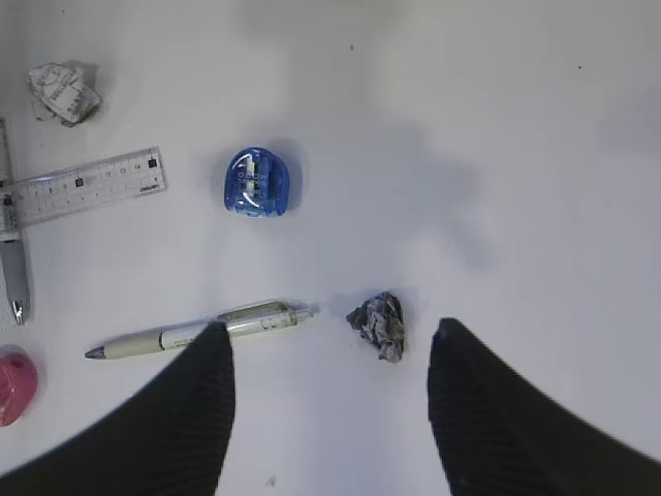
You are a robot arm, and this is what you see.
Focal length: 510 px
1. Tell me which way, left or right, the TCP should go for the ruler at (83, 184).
Left
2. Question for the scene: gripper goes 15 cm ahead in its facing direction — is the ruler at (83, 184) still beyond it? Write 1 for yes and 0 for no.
1
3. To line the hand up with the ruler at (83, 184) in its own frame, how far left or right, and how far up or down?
Left by 15.5 cm; down by 3.8 cm
